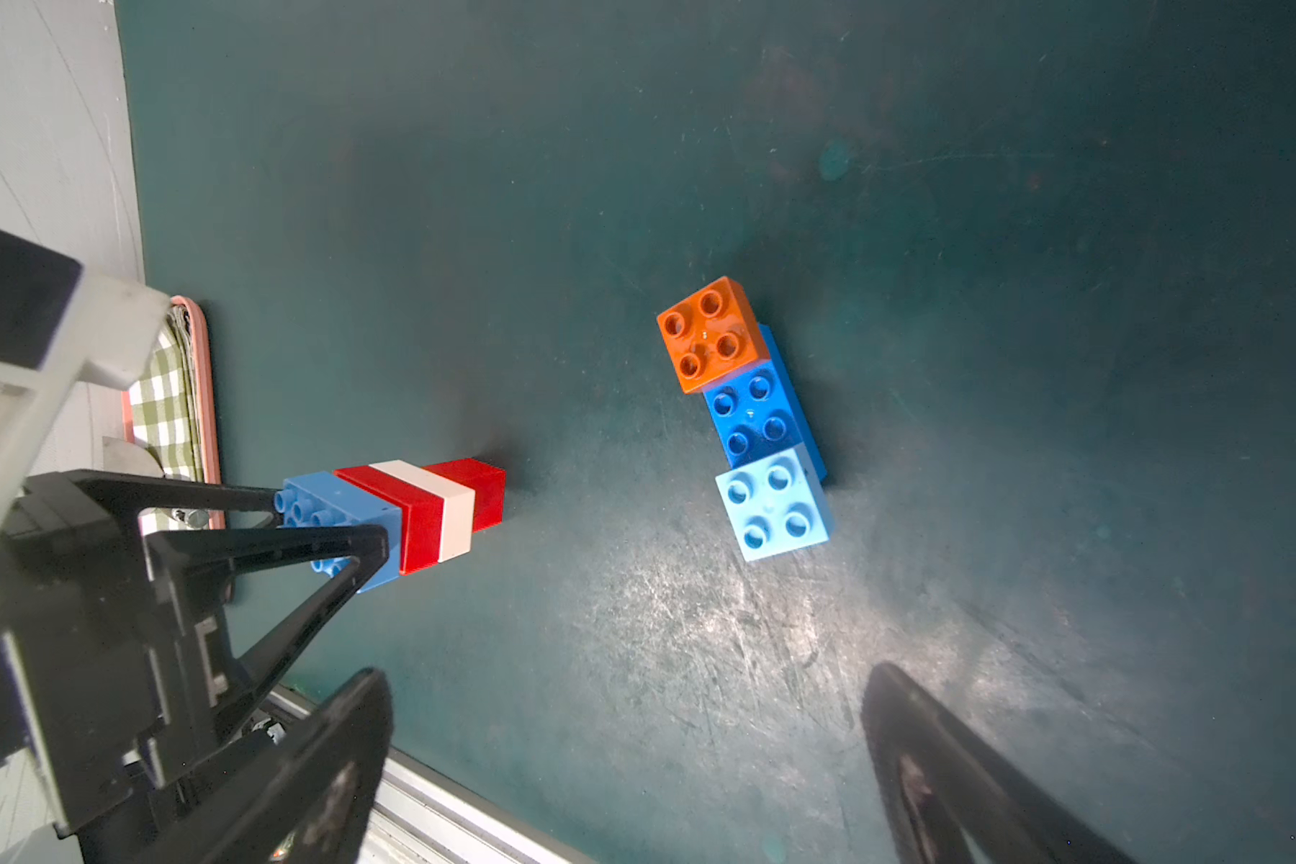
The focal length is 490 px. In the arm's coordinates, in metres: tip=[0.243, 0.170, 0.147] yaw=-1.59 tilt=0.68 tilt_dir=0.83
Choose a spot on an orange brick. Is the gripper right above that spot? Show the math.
Orange brick: pixel (713, 333)
Spot straight below the gripper: (751, 564)
Offset right in the image: about -0.015 m
Offset up in the image: about 0.081 m
Image right, in the arm's axes = (cos(yaw), sin(yaw)) = (cos(-1.59), sin(-1.59)) = (-0.019, -1.000)
Image up, in the arm's axes = (-sin(yaw), cos(yaw)) = (1.000, -0.019)
Move = offset right * image right + offset up * image up = -0.015 * (-0.019, -1.000) + 0.081 * (1.000, -0.019) = (0.081, 0.013) m
Goal = tip + move = (0.243, 0.170) + (0.081, 0.013) = (0.324, 0.183) m
Distance to move = sqrt(0.081^2 + 0.013^2) = 0.082 m
Lined up (within 0.02 m)? 0.082 >= 0.02, so no
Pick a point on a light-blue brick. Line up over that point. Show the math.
Light-blue brick: pixel (774, 502)
Spot straight below the gripper: (751, 564)
Offset right in the image: about 0.008 m
Offset up in the image: about 0.022 m
Image right, in the arm's axes = (cos(yaw), sin(yaw)) = (cos(-1.59), sin(-1.59)) = (-0.019, -1.000)
Image up, in the arm's axes = (-sin(yaw), cos(yaw)) = (1.000, -0.019)
Move = offset right * image right + offset up * image up = 0.008 * (-0.019, -1.000) + 0.022 * (1.000, -0.019) = (0.022, -0.008) m
Goal = tip + move = (0.243, 0.170) + (0.022, -0.008) = (0.265, 0.162) m
Distance to move = sqrt(0.022^2 + (-0.008)^2) = 0.023 m
Lined up already (within 0.02 m)? 0.023 >= 0.02, so no
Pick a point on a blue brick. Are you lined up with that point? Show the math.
Blue brick: pixel (752, 415)
Spot straight below the gripper: (751, 564)
Offset right in the image: about -0.005 m
Offset up in the image: about 0.051 m
Image right, in the arm's axes = (cos(yaw), sin(yaw)) = (cos(-1.59), sin(-1.59)) = (-0.019, -1.000)
Image up, in the arm's axes = (-sin(yaw), cos(yaw)) = (1.000, -0.019)
Move = offset right * image right + offset up * image up = -0.005 * (-0.019, -1.000) + 0.051 * (1.000, -0.019) = (0.051, 0.004) m
Goal = tip + move = (0.243, 0.170) + (0.051, 0.004) = (0.294, 0.174) m
Distance to move = sqrt(0.051^2 + 0.004^2) = 0.051 m
Lined up (within 0.02 m)? 0.051 >= 0.02, so no
